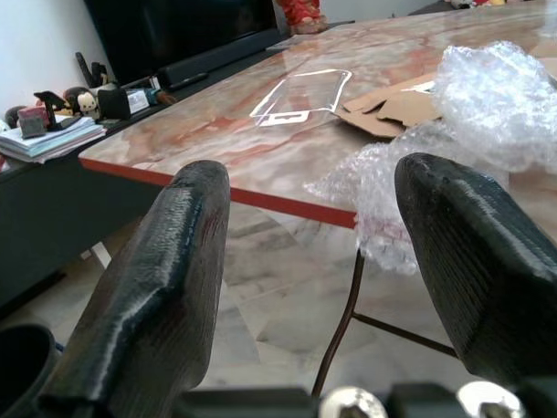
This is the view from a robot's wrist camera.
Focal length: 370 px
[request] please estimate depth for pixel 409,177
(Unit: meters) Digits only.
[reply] 0.087
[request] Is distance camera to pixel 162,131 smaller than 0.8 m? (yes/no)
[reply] Yes.
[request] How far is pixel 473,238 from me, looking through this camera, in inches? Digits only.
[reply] 2.4
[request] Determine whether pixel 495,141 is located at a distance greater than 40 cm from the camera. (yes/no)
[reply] No.
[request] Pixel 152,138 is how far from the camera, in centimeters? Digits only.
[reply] 58.8
